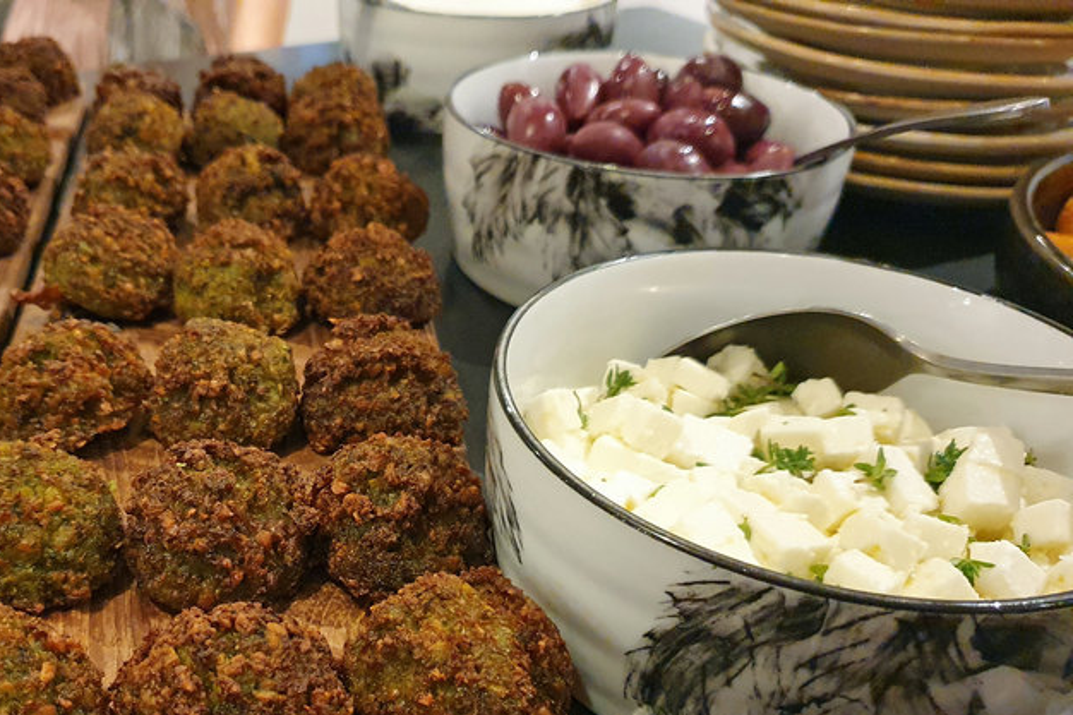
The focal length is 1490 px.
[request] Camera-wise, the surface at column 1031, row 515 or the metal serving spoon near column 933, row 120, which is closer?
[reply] The surface at column 1031, row 515.
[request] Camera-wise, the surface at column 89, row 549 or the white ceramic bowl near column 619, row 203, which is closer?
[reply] The surface at column 89, row 549.
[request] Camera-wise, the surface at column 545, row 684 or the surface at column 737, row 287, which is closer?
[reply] The surface at column 545, row 684.
